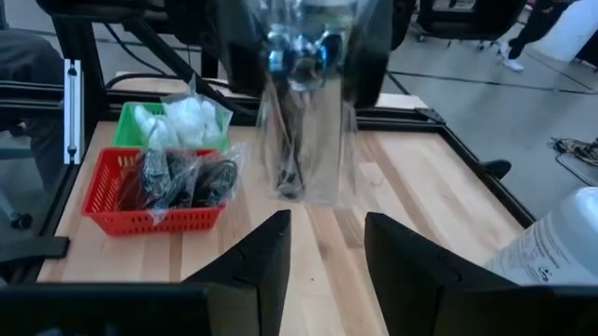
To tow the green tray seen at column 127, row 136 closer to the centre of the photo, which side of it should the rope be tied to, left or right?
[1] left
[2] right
2

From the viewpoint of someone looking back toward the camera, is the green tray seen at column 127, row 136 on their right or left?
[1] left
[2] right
2

